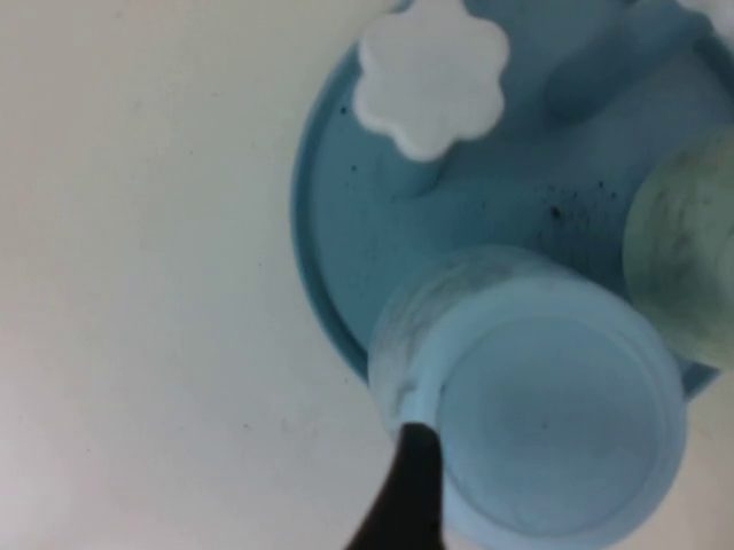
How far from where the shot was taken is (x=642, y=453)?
0.150 metres

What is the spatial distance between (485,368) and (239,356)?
158mm

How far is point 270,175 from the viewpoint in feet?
0.935

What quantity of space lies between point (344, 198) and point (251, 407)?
0.307 feet

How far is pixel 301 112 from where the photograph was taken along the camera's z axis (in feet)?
0.933

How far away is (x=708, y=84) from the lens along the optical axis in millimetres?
275

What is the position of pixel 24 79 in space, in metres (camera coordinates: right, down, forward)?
(-0.140, -0.087, 0.288)

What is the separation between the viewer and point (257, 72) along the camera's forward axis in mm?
286

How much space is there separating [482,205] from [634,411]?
0.462ft

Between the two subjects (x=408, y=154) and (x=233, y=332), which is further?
(x=233, y=332)

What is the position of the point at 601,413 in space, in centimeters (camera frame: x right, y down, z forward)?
(5.1, 2.6, 15.0)

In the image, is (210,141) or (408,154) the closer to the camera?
(408,154)

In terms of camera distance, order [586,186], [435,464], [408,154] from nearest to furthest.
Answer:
1. [435,464]
2. [408,154]
3. [586,186]

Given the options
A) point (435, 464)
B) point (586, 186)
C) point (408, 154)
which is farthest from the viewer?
point (586, 186)

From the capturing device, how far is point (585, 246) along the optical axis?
27.5cm

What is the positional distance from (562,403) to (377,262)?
0.457 ft

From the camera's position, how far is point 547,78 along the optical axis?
27.8cm

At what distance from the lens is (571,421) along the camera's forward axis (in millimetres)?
150

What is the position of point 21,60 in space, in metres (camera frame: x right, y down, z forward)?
(-0.141, -0.095, 0.288)

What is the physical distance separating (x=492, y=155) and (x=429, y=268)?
0.170ft

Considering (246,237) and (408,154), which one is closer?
(408,154)

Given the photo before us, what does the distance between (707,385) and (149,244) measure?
230mm

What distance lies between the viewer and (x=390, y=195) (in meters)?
0.279
